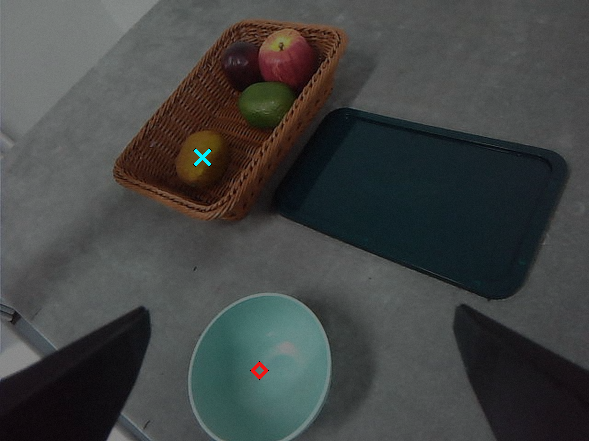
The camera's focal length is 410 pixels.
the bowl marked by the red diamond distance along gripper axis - 19.7 centimetres.
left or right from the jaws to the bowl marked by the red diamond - Left.
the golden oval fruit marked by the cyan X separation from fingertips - 38.5 centimetres.
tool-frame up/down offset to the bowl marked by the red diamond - Down: 19.2 centimetres.
